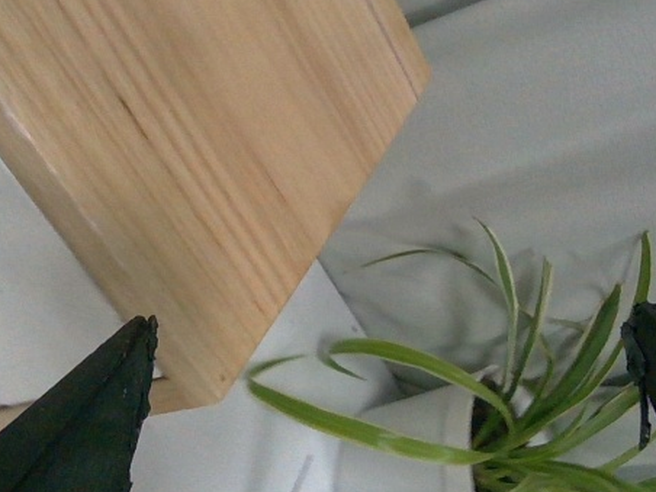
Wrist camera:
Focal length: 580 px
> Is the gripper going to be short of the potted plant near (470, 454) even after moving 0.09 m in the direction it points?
yes
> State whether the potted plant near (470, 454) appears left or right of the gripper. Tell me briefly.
The potted plant near (470, 454) lies to the gripper's right.
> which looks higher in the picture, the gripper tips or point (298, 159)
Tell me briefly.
Point (298, 159) is higher in the picture.
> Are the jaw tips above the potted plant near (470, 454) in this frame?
Yes.
